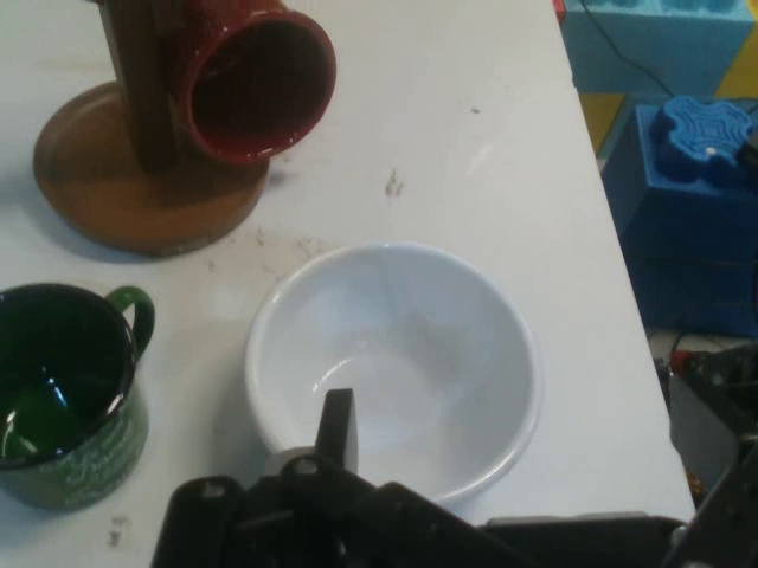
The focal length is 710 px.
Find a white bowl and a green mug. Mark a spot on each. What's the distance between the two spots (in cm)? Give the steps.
White bowl: pixel (396, 355), depth ≈ 40.3 cm
Green mug: pixel (65, 398), depth ≈ 38.3 cm
Gap across the image ≈ 17.7 cm
Depth gap = 40.3 − 38.3 = 2.0 cm
Distance = √(gap across the image² + depth gap²) = √(17.7² + 2.0²) = 17.8 cm
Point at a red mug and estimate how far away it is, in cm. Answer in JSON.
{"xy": [255, 78], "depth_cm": 49.5}
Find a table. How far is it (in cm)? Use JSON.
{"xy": [473, 142], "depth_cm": 54.1}
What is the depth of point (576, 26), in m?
1.10
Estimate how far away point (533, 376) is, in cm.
34.0
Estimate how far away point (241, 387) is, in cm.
40.6
